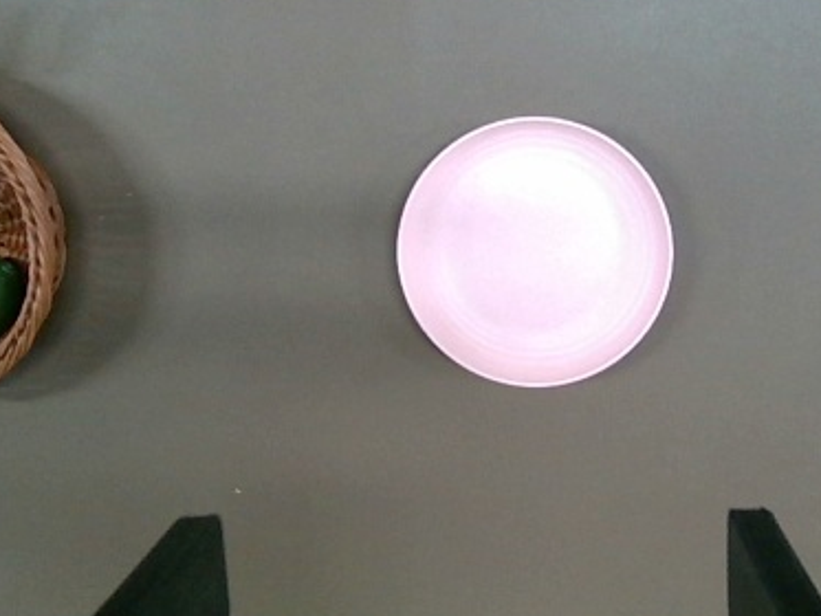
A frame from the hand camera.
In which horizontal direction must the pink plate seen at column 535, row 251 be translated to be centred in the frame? left
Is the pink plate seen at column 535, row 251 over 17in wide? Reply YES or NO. NO
